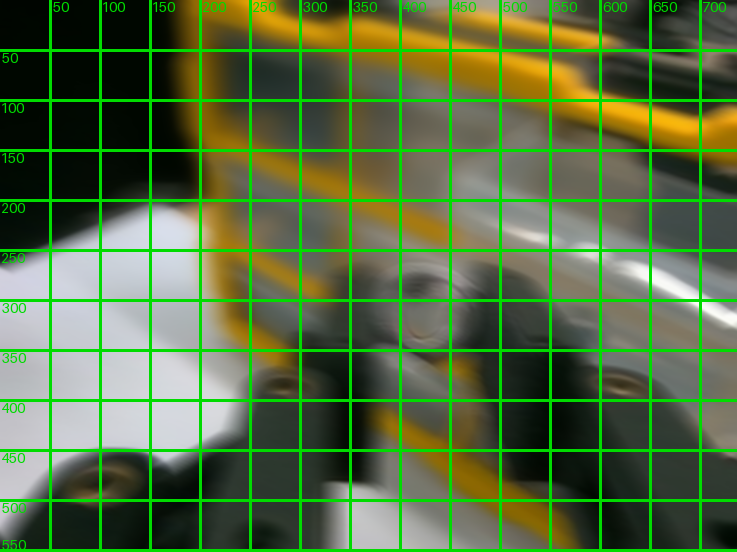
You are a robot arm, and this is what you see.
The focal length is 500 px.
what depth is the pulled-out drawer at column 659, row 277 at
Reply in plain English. About 13.9 cm from the camera.
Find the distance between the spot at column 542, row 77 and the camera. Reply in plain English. The depth is 22.1 cm.
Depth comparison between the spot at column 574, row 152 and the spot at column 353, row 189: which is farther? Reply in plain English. Farther: the spot at column 353, row 189
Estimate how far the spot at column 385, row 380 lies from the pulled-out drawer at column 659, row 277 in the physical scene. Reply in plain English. They're about 28.1 cm apart.
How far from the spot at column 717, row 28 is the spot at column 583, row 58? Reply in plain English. approx 171.2 cm
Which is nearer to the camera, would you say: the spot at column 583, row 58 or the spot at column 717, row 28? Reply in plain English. Should be the spot at column 583, row 58.
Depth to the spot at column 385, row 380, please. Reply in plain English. Close to 39.8 cm.
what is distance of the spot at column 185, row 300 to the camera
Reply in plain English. I'd say 54.7 cm.
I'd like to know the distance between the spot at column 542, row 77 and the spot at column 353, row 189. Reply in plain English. About 14.0 cm.
